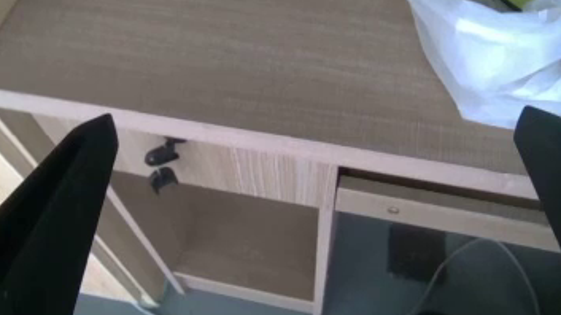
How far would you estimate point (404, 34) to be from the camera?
426 millimetres

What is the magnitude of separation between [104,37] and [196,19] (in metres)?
0.08

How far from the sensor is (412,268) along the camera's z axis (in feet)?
3.31

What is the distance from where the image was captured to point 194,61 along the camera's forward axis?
41.4 centimetres

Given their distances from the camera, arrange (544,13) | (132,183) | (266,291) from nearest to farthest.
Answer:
1. (544,13)
2. (132,183)
3. (266,291)

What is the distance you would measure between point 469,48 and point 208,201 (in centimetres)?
70.4

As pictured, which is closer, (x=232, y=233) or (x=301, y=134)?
(x=301, y=134)

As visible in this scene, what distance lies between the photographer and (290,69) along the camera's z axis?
40.7cm

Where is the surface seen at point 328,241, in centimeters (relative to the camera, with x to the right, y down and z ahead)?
(5.4, 9.6, 60.2)

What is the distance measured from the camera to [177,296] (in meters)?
0.99

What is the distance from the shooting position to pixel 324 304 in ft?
3.20

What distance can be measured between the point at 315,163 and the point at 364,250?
64.4 cm

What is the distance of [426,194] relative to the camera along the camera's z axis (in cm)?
44.5

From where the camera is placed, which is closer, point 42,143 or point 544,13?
point 544,13

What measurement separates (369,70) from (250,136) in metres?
0.11

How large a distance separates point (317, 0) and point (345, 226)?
680mm

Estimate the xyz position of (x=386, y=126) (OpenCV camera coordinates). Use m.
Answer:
(0.077, -0.022, 0.378)

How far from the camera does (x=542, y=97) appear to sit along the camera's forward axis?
13.55 inches

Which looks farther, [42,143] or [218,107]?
[42,143]

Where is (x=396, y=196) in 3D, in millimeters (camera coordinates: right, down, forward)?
(99, 34, 449)

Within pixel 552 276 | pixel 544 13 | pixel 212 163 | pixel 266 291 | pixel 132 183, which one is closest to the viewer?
pixel 544 13

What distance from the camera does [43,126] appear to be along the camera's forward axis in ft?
1.55

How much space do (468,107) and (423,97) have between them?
0.04 meters
